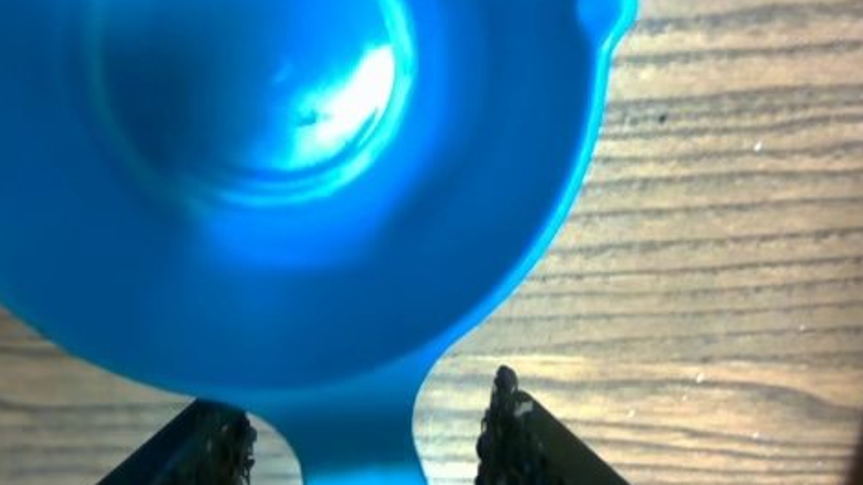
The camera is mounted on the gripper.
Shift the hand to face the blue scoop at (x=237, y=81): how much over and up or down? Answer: 2.5 centimetres to the left, 4.4 centimetres up.
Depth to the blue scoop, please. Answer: Roughly 11.0 centimetres.
